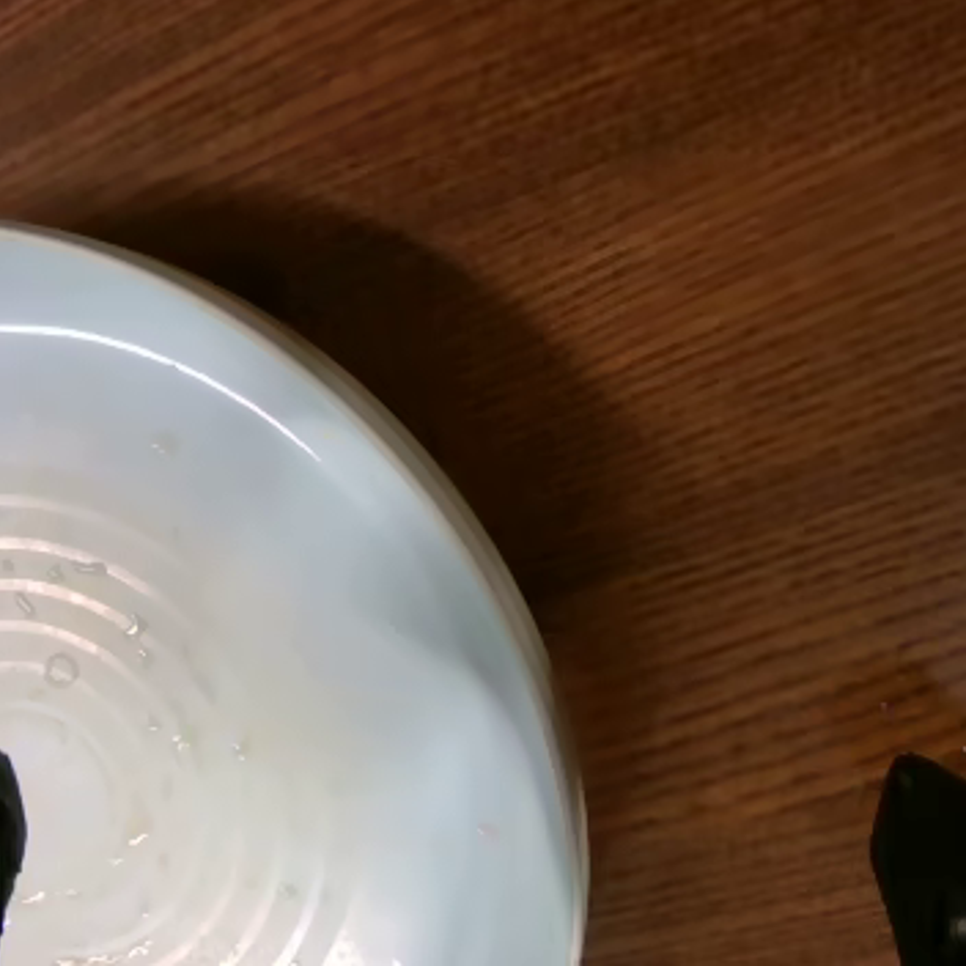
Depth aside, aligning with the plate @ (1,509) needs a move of 7 cm left and 0 cm up.
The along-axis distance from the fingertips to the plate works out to 6 cm.
